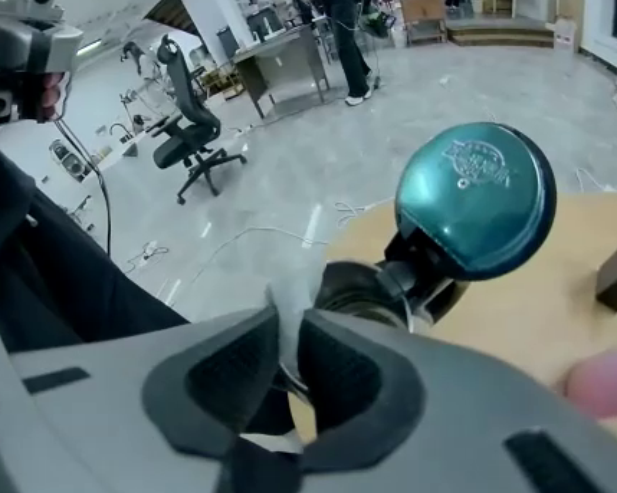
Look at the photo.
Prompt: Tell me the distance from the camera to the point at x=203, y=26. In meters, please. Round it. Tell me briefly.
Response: 2.6m or so.

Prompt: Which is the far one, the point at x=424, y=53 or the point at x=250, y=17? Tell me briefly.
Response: That's the point at x=250, y=17.

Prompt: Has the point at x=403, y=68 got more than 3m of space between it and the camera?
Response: nope

